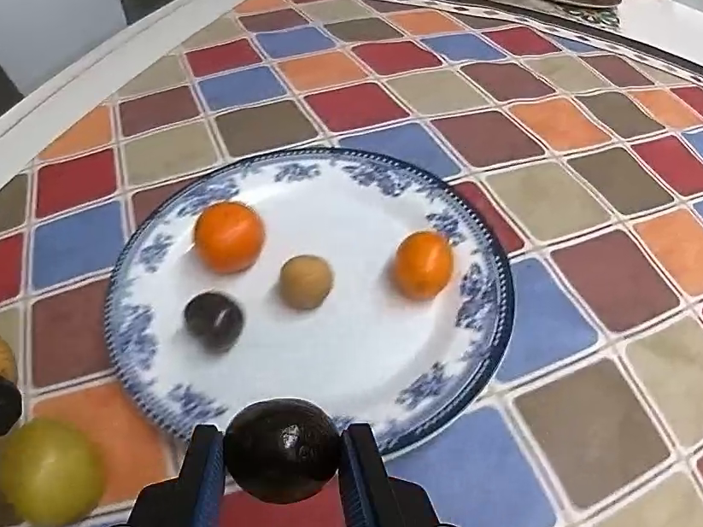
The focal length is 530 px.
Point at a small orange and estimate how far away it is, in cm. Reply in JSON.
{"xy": [228, 237], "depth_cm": 27.5}
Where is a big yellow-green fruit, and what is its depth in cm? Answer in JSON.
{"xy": [52, 476], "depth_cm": 19.2}
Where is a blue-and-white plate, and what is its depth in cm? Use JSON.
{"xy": [384, 360], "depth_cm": 25.0}
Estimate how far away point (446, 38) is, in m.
0.479
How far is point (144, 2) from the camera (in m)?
0.763
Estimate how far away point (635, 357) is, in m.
0.235
